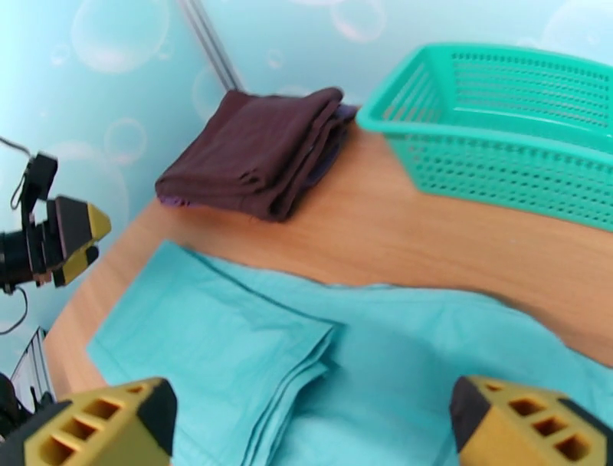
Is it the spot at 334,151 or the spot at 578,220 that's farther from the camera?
That would be the spot at 334,151.

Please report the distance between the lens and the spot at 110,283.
About 44.6 centimetres.

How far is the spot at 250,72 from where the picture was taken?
Depth: 66.4 centimetres.

